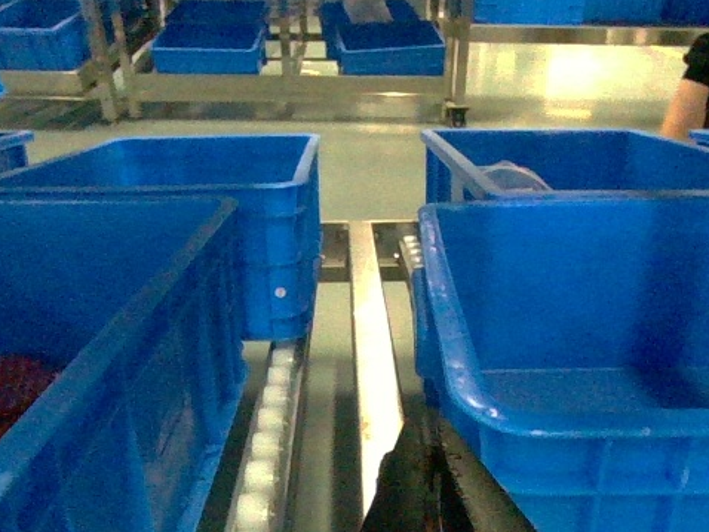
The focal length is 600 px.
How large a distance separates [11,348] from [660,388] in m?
0.592

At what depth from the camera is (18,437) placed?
18.8cm

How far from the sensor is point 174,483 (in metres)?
0.334

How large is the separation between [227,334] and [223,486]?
0.384ft

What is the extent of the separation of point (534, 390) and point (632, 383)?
92 mm

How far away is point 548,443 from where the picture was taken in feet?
0.644

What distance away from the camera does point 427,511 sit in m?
0.094

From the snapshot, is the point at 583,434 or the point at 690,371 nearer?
the point at 583,434

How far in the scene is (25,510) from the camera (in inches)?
7.02

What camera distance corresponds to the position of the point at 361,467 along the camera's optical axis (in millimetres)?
440

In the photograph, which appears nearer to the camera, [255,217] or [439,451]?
[439,451]

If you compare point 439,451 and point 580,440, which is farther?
point 580,440

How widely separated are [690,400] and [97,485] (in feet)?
1.538

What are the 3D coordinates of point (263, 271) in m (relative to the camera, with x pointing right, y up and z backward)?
(-0.087, -0.006, -0.579)

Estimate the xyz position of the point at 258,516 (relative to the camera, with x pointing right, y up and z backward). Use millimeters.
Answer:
(-63, -165, -383)

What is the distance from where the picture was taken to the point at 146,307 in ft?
0.988

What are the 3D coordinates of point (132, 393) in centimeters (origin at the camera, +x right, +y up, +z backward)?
(-10.1, -5.9, -27.3)

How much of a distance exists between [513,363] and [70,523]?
412 mm

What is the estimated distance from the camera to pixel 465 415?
21.4 centimetres

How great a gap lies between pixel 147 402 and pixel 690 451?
23.6cm

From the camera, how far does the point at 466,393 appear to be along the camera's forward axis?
211 millimetres

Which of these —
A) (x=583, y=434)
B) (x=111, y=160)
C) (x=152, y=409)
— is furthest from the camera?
(x=111, y=160)

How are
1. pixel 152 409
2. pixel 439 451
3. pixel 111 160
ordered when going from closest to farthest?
pixel 439 451
pixel 152 409
pixel 111 160
